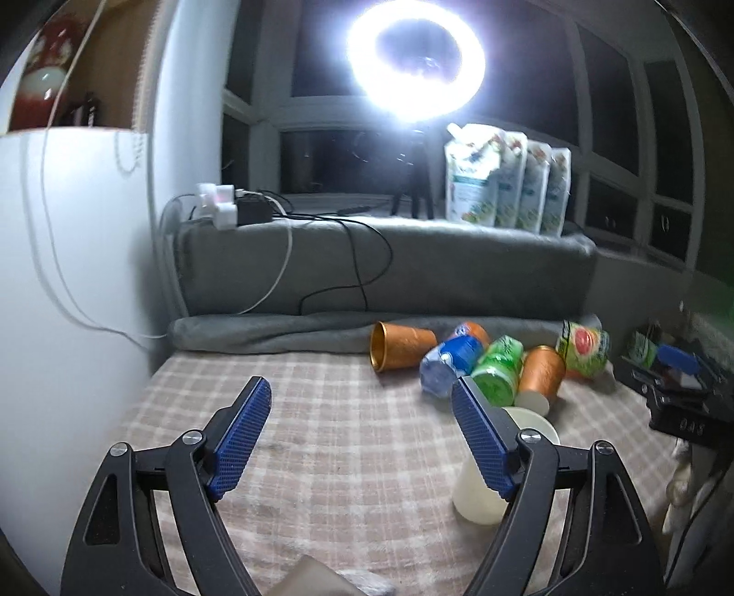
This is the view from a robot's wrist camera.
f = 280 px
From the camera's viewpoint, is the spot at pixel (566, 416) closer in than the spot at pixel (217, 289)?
yep

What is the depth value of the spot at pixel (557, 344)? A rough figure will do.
I'd estimate 15 inches.

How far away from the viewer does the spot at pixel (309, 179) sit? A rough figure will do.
Somewhere near 44 inches.

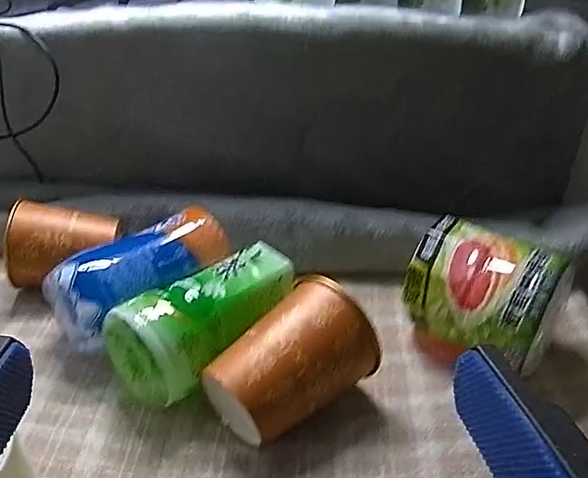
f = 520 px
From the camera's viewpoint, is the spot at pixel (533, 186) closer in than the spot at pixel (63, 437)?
nope

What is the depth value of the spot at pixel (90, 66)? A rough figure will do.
I'd estimate 15 inches.

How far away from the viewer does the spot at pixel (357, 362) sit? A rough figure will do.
Somewhere near 11 inches.

